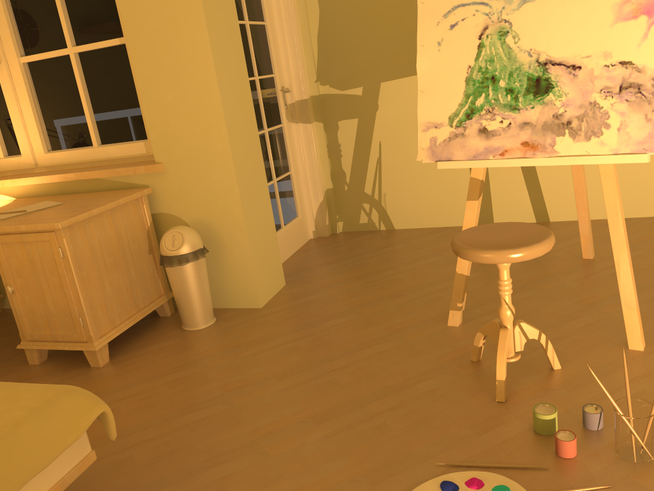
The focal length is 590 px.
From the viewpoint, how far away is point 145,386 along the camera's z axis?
257 centimetres

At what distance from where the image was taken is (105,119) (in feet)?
11.0

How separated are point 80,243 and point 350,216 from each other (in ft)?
6.99

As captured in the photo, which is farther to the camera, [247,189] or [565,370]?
[247,189]

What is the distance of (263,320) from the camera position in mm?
3073

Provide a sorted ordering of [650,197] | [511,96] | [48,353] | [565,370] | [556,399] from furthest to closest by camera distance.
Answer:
[650,197] → [48,353] → [511,96] → [565,370] → [556,399]

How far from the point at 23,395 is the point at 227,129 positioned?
65.1 inches

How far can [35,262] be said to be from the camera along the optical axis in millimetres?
2735

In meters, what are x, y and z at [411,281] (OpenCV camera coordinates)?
(0.47, 0.20, 3.28)

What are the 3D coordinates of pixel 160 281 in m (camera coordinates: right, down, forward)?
(-0.92, 0.20, 3.29)

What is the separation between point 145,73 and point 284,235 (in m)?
1.42

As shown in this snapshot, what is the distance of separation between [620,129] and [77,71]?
109 inches

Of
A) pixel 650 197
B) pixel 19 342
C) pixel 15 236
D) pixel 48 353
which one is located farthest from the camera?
pixel 650 197

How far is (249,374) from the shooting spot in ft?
8.28

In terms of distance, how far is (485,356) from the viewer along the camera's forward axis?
2.37 metres

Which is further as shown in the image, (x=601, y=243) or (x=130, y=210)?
(x=601, y=243)

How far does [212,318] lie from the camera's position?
3144 mm

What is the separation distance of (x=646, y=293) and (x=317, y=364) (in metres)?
1.54

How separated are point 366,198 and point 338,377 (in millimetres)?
2144

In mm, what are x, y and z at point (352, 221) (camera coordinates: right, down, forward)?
(187, -182, 4422)

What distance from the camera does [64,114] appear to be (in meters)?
3.44

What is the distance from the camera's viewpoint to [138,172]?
3.16 metres

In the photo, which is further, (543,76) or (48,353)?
(48,353)
